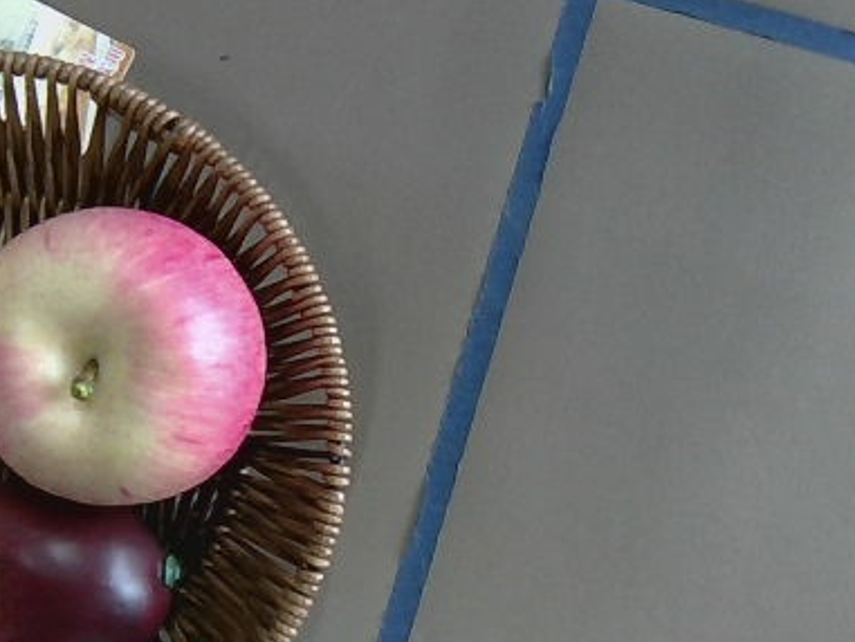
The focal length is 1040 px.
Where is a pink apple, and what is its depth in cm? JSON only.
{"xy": [115, 344], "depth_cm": 26.4}
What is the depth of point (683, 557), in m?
0.34
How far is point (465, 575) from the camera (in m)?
0.35
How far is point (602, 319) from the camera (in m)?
0.34
